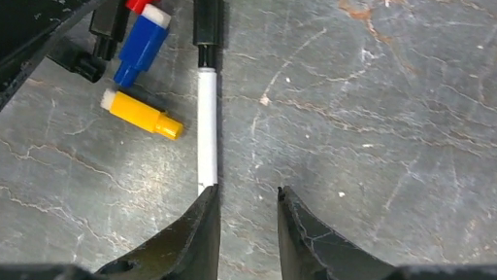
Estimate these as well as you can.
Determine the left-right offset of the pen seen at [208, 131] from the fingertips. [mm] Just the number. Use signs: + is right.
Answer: -20
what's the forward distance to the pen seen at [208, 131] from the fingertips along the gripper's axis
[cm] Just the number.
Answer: 4.4
